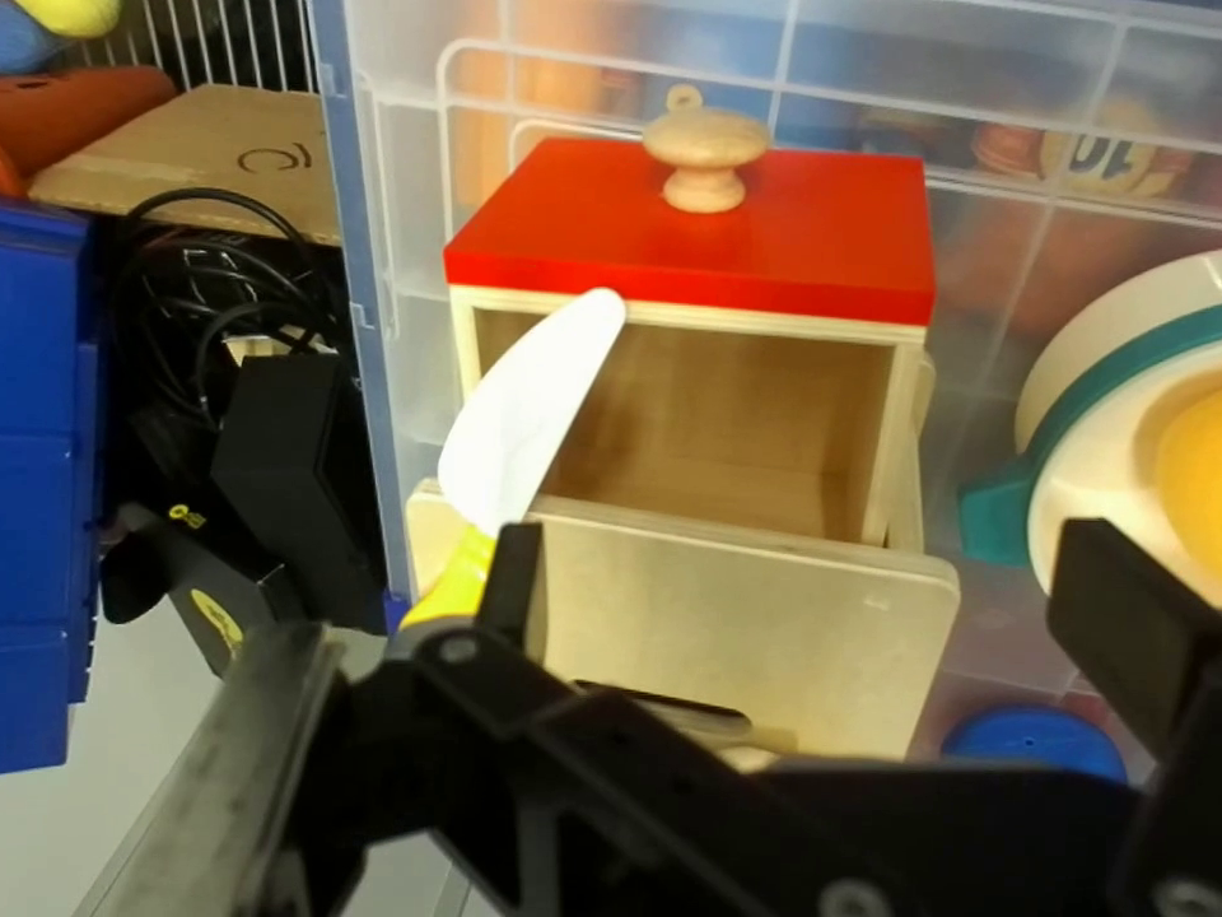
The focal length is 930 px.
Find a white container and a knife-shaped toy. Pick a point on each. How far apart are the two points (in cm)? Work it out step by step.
White container: at (1211, 307), depth ≈ 24.8 cm
Knife-shaped toy: at (537, 406), depth ≈ 22.2 cm
Offset in the image plane ≈ 17.8 cm
Depth offset = 24.8 - 22.2 = 2.6 cm
Distance = √(offset in the image plane² + depth offset²) = √(17.8² + 2.6²) = 18.0 cm
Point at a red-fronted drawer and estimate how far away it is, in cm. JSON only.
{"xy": [587, 243], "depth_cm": 22.6}
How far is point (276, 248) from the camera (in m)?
0.523
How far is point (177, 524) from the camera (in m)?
0.598
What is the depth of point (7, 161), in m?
0.527
